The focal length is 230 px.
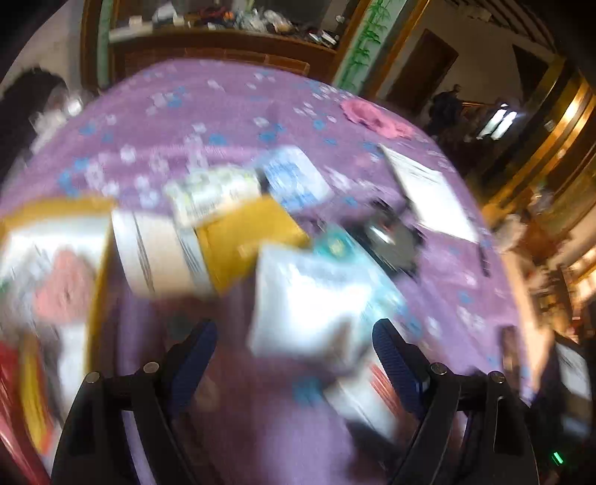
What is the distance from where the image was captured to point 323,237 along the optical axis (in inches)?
5.79

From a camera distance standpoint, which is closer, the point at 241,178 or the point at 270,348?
the point at 270,348

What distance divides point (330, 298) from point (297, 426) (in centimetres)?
9.4

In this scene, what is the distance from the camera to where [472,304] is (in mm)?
241

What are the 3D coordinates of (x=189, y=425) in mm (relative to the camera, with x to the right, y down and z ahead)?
(-67, 108, 105)

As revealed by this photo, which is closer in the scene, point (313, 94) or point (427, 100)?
point (313, 94)

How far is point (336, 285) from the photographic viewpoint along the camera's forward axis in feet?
0.463

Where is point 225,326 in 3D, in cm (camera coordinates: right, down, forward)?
(-4.8, 4.8, 14.9)

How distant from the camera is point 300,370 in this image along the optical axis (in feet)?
0.486

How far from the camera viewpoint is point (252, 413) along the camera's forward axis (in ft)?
0.404

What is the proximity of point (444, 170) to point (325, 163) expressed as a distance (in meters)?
0.386

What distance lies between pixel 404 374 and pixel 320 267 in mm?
81

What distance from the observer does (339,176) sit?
0.867 feet

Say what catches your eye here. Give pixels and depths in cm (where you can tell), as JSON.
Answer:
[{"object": "white pouch", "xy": [306, 299], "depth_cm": 13.8}, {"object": "yellow-rimmed tray", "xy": [101, 261], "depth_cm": 10.1}, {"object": "yellow packet", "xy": [246, 239], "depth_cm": 15.9}, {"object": "red packet", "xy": [8, 373]}]

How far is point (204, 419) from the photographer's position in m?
0.111

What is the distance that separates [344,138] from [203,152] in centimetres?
24.2

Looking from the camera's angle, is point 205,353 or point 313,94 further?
point 313,94

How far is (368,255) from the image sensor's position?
15.0 centimetres
